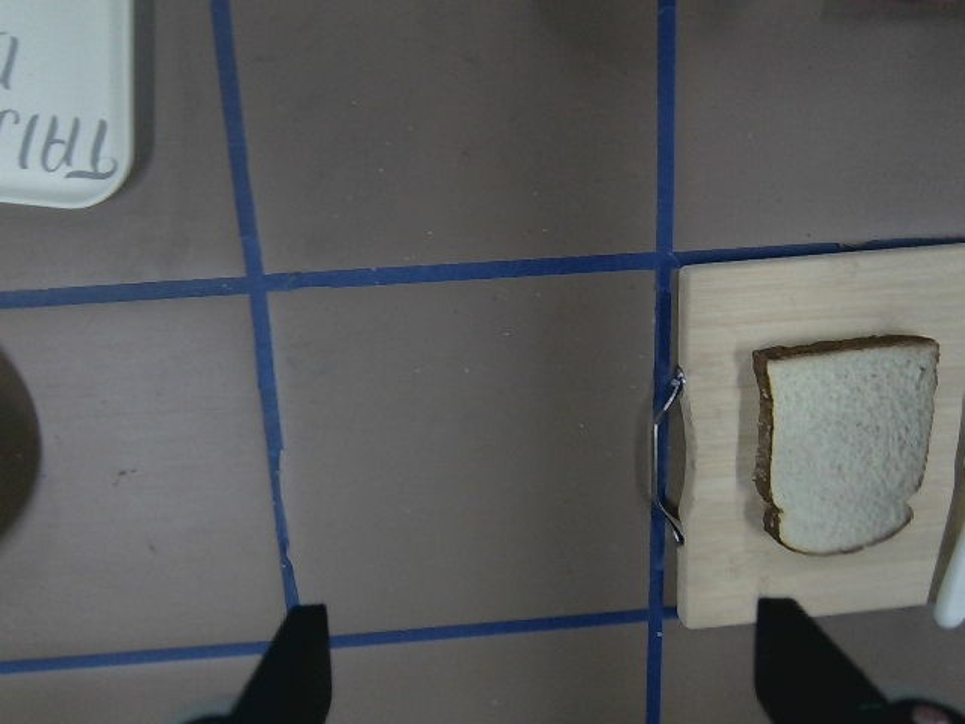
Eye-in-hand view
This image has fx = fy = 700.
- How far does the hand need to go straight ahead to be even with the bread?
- roughly 25.5 centimeters
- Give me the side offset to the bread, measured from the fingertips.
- right: 20.1 centimeters
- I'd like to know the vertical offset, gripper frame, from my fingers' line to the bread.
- up: 0.5 centimeters
